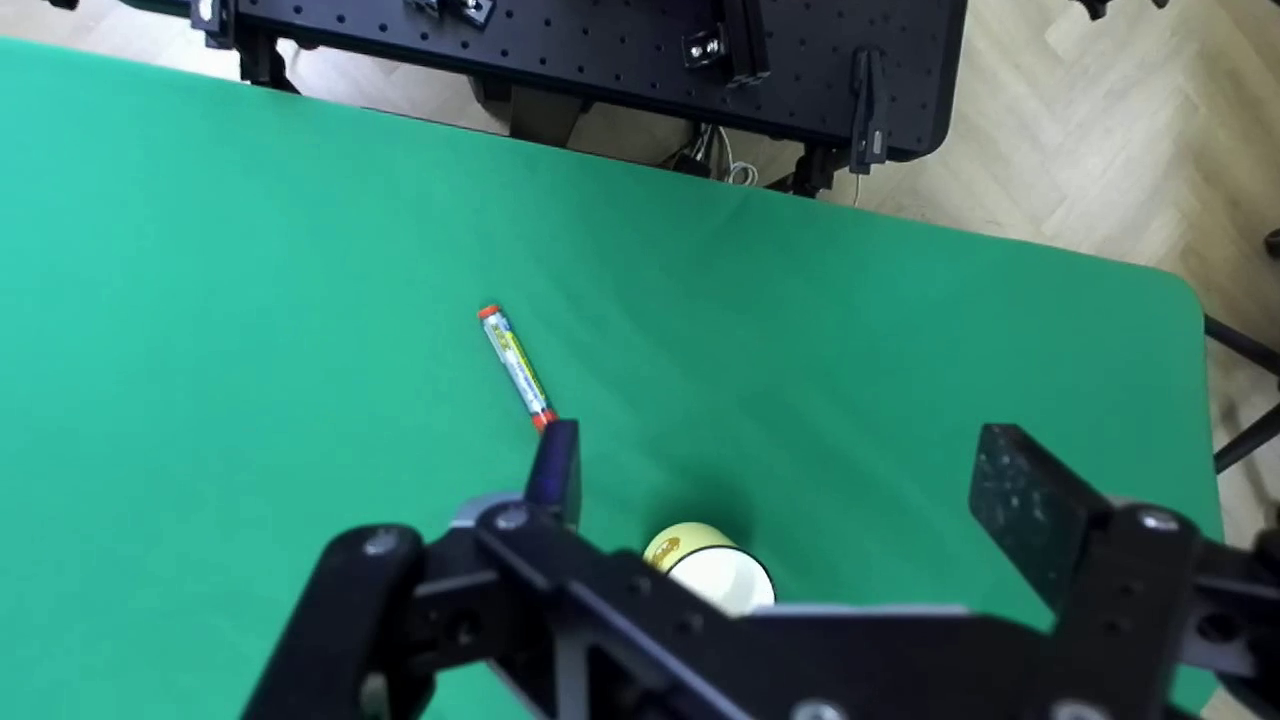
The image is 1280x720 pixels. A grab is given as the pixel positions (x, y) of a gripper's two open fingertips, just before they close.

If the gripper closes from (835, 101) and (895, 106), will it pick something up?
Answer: Yes

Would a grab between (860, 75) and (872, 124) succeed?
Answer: No

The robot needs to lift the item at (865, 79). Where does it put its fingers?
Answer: [[827, 108], [901, 101]]

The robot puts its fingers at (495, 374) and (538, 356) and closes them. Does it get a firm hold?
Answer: Yes

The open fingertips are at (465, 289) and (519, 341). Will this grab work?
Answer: No

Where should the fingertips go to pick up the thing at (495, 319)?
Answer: [[494, 372], [539, 349]]

